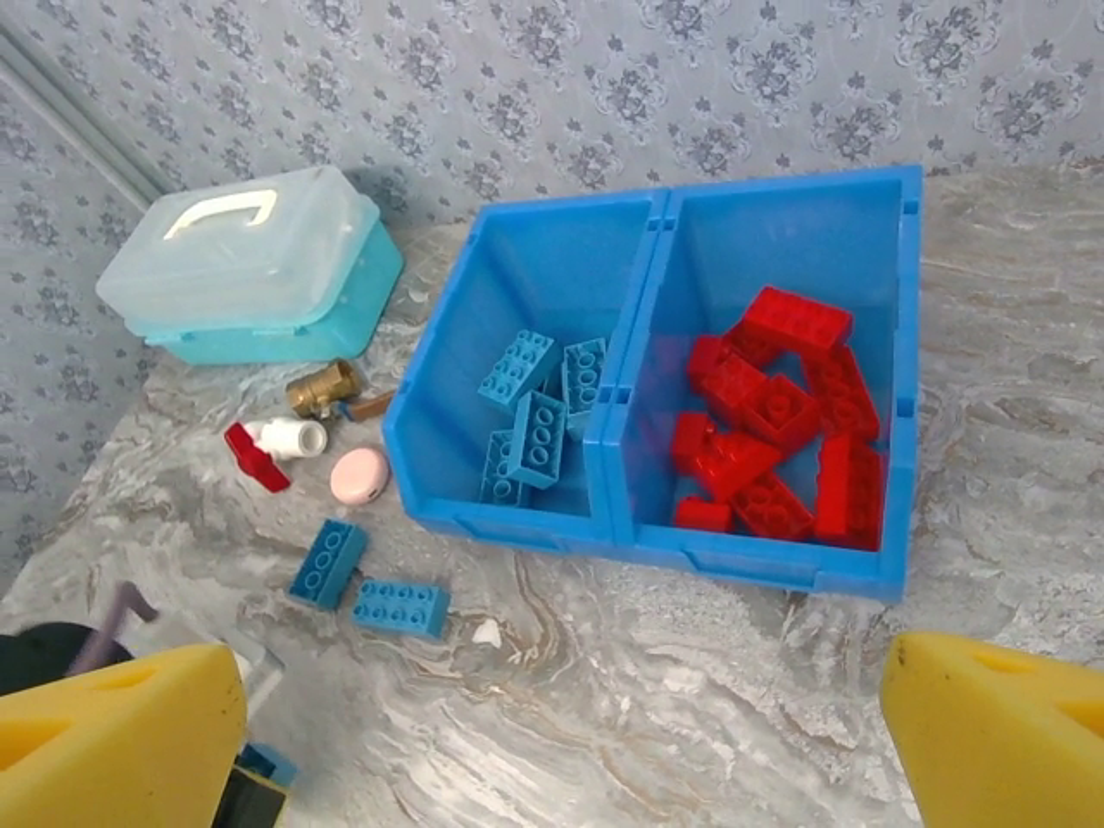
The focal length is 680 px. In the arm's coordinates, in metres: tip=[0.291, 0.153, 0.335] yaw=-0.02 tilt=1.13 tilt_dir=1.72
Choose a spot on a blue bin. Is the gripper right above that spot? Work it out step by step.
Blue bin: at (742, 544)
Where the gripper would land: below the image
Error right in the image ~ 0.012 m
Error up in the image ~ 0.137 m
Image right, in the arm's axes = (cos(yaw), sin(yaw)) = (cos(-0.02), sin(-0.02)) = (1.000, -0.020)
Image up, in the arm's axes = (-sin(yaw), cos(yaw)) = (0.020, 1.000)
Move = error right * image right + error up * image up = 0.012 * (1.000, -0.020) + 0.137 * (0.020, 1.000) = (0.015, 0.137) m
New position = tip + move = (0.291, 0.153) + (0.015, 0.137) = (0.306, 0.290) m
Length of the move = sqrt(0.015**2 + 0.137**2) = 0.138 m
Lined up (within 0.02 m)? 0.138 >= 0.02, so no
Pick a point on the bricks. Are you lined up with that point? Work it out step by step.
Bricks: at (777, 423)
Where the gripper would land: below the image
Error right in the image ~ 0.047 m
Error up in the image ~ 0.222 m
Image right, in the arm's axes = (cos(yaw), sin(yaw)) = (cos(-0.02), sin(-0.02)) = (1.000, -0.020)
Image up, in the arm's axes = (-sin(yaw), cos(yaw)) = (0.020, 1.000)
Move = error right * image right + error up * image up = 0.047 * (1.000, -0.020) + 0.222 * (0.020, 1.000) = (0.051, 0.221) m
New position = tip + move = (0.291, 0.153) + (0.051, 0.221) = (0.342, 0.374) m
Length of the move = sqrt(0.051**2 + 0.221**2) = 0.227 m
Lined up (within 0.02 m)? 0.227 >= 0.02, so no
